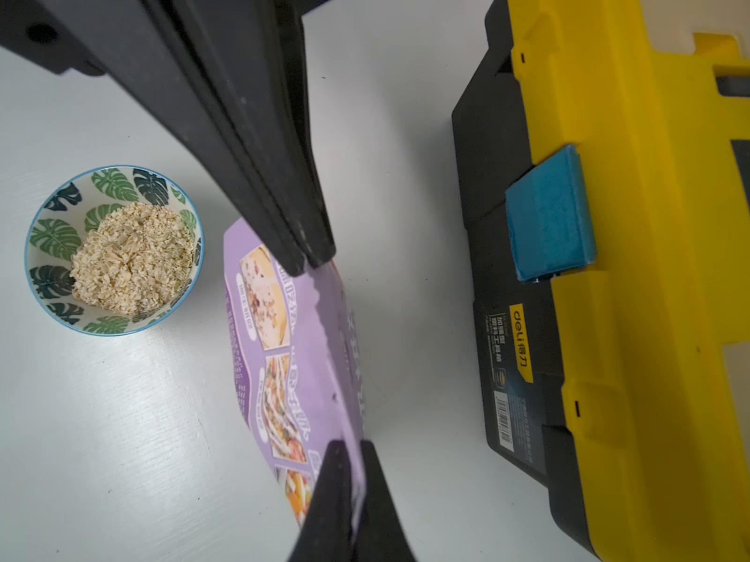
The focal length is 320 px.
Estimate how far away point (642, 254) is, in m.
0.151
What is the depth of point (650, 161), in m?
0.154
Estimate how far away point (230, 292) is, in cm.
16.8
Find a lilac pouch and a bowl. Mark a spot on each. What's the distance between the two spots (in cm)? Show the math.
Lilac pouch: at (279, 321), depth ≈ 13.4 cm
Bowl: at (101, 190), depth ≈ 25.4 cm
Gap in the image plane ≈ 18.8 cm
Depth gap = 25.4 - 13.4 = 12.0 cm
Straight-line distance = √(gap in the image plane² + depth gap²) = √(18.8² + 12.0²) = 22.3 cm
